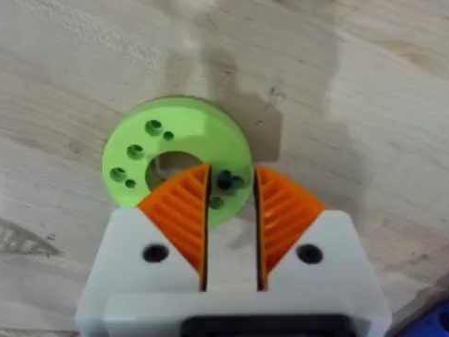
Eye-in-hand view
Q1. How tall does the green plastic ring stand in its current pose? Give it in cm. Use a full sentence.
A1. The green plastic ring stands 3.0 cm high.

